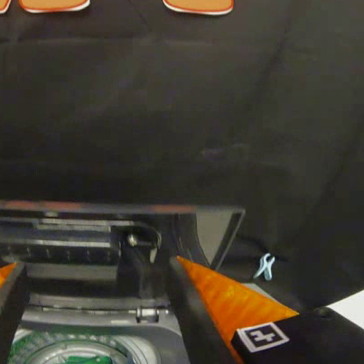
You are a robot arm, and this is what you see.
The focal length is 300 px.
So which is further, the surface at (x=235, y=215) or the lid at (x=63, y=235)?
the surface at (x=235, y=215)

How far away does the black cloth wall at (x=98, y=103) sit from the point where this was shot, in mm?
679 millimetres

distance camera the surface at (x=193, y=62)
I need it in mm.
646 millimetres

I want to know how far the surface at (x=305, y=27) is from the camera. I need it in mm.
614 millimetres

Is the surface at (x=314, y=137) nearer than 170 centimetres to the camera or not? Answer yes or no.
yes

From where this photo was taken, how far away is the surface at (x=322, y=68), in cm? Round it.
69 centimetres

